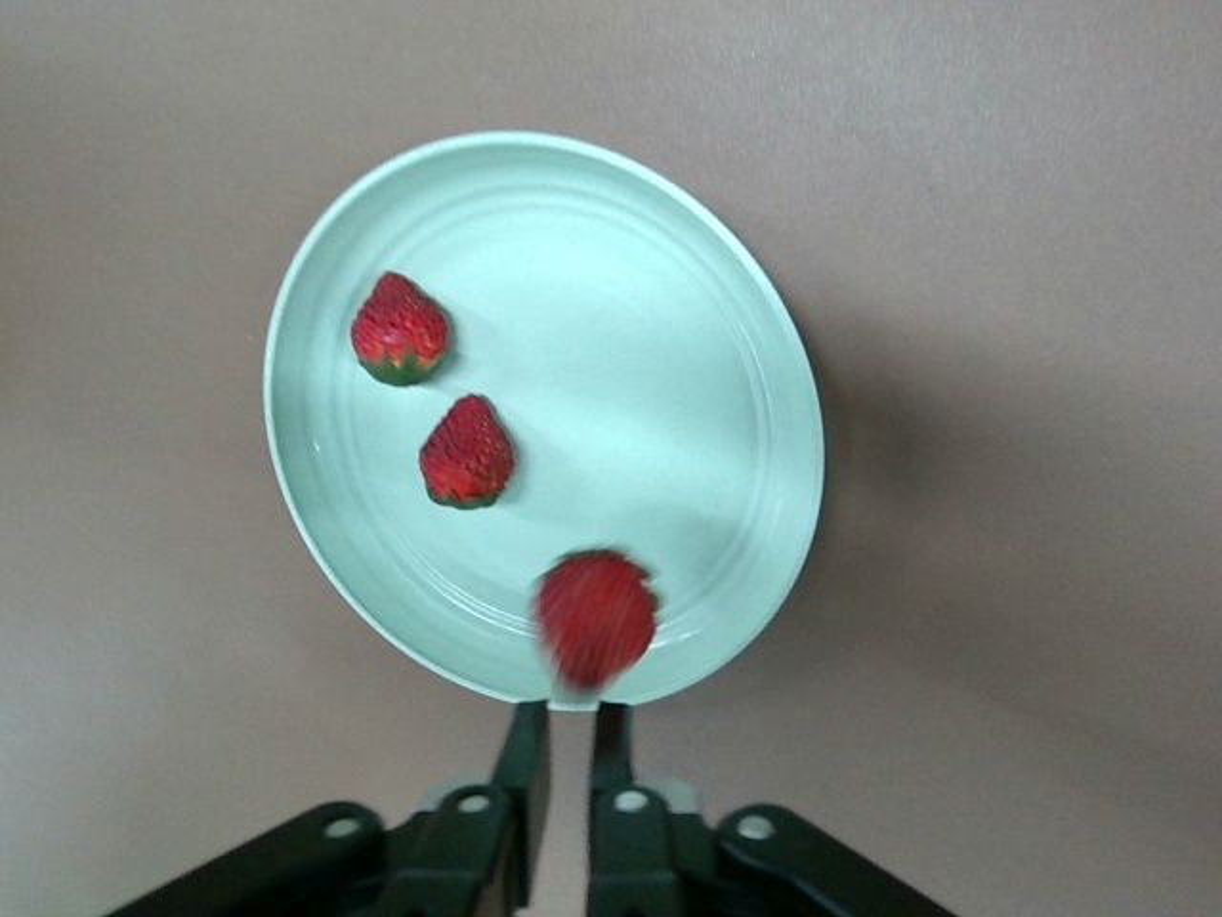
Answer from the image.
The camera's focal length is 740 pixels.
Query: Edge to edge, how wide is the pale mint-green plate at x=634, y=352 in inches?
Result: 7.7 inches
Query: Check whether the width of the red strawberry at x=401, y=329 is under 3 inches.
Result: yes
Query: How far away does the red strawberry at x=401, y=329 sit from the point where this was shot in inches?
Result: 9.8 inches
